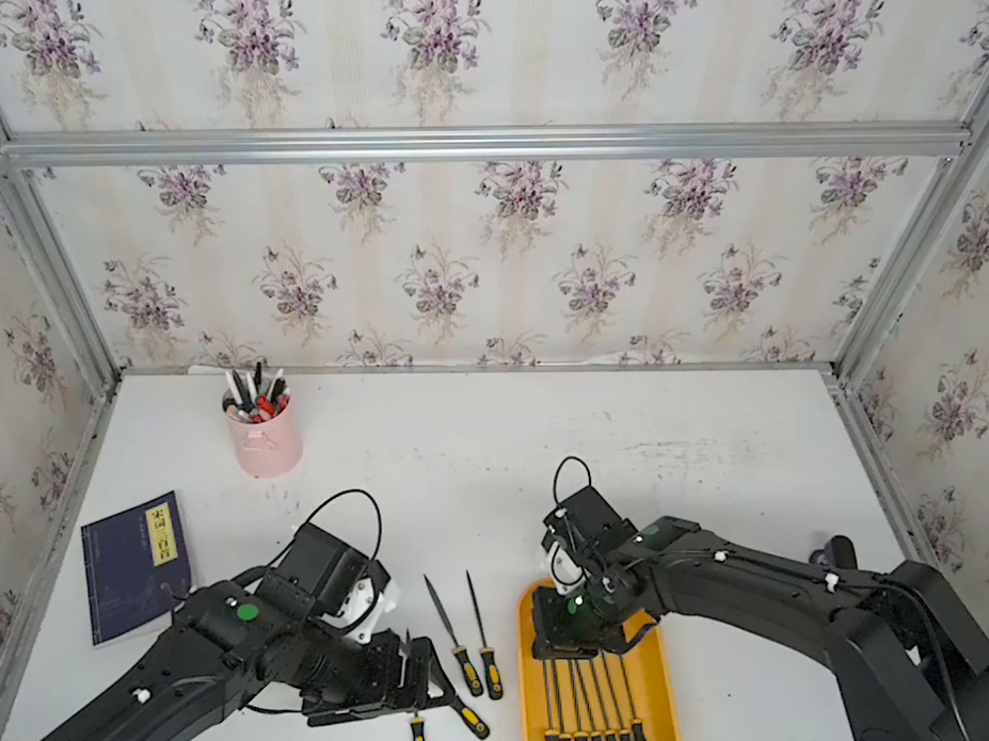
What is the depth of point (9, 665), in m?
0.972
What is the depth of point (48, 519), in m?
1.103
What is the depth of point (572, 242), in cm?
111.6
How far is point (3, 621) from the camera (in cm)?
99.6
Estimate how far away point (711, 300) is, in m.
1.194
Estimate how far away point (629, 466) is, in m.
1.120
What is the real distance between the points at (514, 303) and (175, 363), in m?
0.549
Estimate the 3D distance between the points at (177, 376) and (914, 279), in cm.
111.4
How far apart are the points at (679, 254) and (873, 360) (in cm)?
37.5
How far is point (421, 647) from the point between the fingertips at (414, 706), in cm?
10.0
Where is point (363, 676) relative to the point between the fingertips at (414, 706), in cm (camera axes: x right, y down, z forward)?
-4.1, -5.3, -8.0
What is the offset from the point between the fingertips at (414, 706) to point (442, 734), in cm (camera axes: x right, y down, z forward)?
2.6, 6.6, 10.3
